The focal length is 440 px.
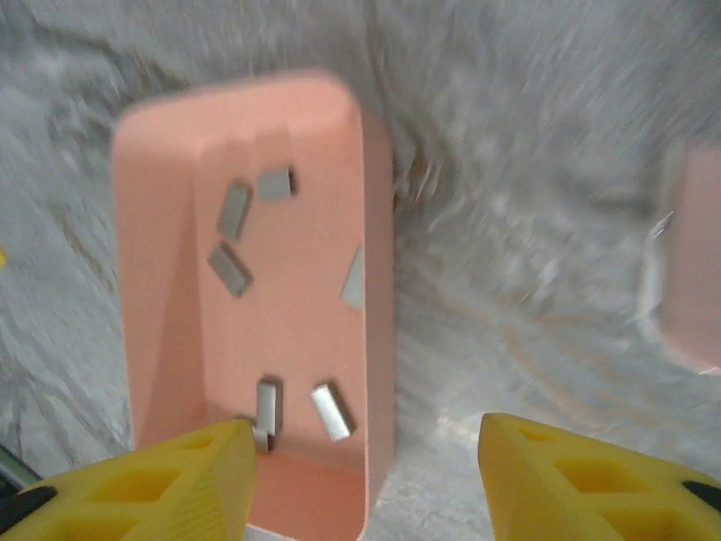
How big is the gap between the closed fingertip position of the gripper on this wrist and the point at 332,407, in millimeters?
118

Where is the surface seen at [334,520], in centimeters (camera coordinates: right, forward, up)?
(-1.2, 18.6, -10.6)

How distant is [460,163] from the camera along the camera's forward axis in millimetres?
176

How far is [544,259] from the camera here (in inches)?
6.54

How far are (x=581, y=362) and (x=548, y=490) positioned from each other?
11.7 centimetres

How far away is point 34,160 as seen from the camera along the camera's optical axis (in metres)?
0.306

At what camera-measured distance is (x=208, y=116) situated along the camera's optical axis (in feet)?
0.656

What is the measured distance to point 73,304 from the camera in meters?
0.303

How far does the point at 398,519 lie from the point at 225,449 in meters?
0.160

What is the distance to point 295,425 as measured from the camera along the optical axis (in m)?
0.224

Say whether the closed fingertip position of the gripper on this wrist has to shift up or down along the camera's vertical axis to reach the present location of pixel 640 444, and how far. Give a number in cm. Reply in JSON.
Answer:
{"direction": "down", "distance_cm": 2.8}

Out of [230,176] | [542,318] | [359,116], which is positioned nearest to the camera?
[359,116]

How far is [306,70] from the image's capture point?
204mm

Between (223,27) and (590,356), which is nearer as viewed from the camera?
(590,356)

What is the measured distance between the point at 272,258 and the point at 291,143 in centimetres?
5.6

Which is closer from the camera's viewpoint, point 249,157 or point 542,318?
point 542,318

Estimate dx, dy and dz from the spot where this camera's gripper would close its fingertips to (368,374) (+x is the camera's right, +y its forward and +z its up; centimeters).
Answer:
(0.1, 6.3, -0.1)

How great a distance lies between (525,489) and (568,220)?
11.8cm

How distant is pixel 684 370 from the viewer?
0.150 m

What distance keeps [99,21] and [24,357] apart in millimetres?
254

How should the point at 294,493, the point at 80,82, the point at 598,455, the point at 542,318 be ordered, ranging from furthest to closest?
the point at 80,82 → the point at 294,493 → the point at 542,318 → the point at 598,455

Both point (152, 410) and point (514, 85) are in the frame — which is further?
point (152, 410)

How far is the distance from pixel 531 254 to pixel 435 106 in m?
0.071

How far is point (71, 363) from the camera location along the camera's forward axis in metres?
0.312

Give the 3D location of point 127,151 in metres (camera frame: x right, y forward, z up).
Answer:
(-0.110, 0.205, 0.056)

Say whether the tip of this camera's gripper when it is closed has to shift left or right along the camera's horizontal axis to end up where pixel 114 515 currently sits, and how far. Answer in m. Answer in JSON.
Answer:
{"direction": "left", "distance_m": 0.034}

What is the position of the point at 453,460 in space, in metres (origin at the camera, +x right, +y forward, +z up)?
(0.040, 0.191, -0.083)
